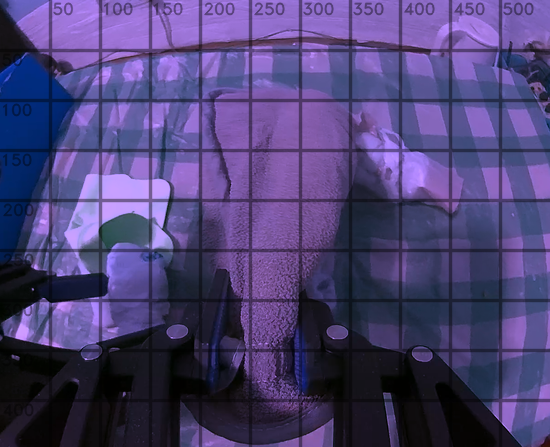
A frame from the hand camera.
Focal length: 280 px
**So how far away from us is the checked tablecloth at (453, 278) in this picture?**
7.5 in

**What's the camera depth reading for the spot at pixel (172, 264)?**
8.8 in

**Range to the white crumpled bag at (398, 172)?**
7.4 in

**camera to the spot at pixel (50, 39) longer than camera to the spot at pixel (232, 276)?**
Yes

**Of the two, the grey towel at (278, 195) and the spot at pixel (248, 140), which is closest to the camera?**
The grey towel at (278, 195)

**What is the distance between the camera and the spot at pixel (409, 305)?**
7.6 in

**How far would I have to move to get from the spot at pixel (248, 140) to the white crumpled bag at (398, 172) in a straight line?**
4.4 in

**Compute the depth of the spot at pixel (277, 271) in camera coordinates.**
3.7 in

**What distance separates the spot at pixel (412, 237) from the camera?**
8.2 in

